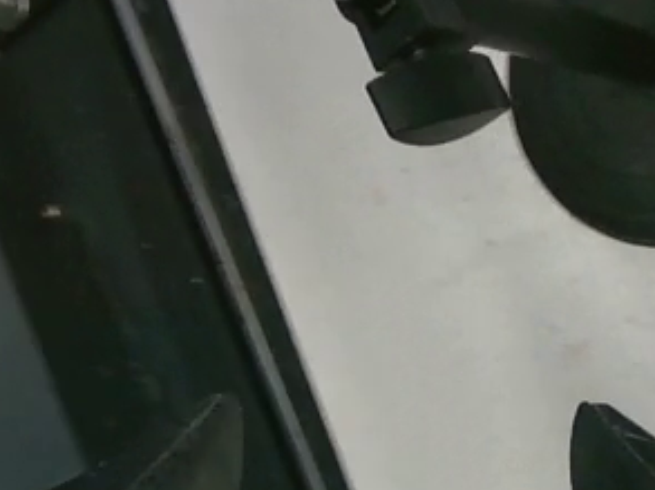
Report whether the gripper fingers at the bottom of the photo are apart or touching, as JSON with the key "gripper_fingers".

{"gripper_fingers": "apart"}

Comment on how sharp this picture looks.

The picture is rather soft and grainy, with little fine detail.

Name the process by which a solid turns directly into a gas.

Sublimation

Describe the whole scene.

A pale, slightly marked surface fills much of the view, bordered on the left by a dark strip with a lighter line running diagonally along it. At the upper right are a black knob-like part and a dark rounded object. The dark tips of a gripper show at the bottom left and bottom right.

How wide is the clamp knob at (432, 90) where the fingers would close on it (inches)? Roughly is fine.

1

